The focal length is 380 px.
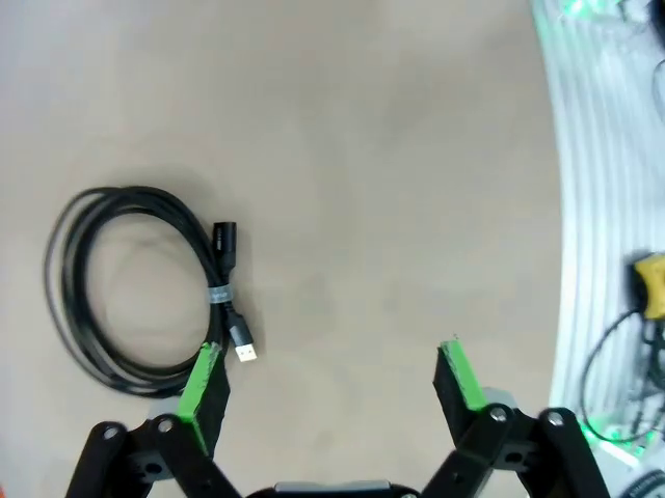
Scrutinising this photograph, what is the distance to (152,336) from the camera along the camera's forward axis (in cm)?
25.7

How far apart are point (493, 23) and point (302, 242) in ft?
0.803

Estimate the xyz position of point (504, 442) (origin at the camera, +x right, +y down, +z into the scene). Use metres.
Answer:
(0.045, 0.049, 0.083)

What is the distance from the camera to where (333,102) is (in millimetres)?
255

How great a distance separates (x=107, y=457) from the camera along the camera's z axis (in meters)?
0.075

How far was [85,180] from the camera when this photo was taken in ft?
0.822

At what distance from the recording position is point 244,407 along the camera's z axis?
26.1 cm

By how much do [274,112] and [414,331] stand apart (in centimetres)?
18.6

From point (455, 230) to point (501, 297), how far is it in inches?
2.48

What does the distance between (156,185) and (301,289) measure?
0.132 m

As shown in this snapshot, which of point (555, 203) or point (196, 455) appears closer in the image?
point (196, 455)

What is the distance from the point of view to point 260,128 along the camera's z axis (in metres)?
0.254

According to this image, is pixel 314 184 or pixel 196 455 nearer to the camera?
pixel 196 455

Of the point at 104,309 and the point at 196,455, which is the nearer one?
the point at 196,455

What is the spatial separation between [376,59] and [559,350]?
413 millimetres

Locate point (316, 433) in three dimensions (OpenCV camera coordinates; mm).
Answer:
(-12, 135, 264)

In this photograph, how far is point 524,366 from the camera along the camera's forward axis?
0.267m

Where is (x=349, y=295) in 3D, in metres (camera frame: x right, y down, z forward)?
(0.012, 0.027, 0.260)

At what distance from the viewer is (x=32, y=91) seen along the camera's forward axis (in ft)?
0.802

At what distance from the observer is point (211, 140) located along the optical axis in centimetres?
25.3

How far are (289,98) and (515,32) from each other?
205 millimetres
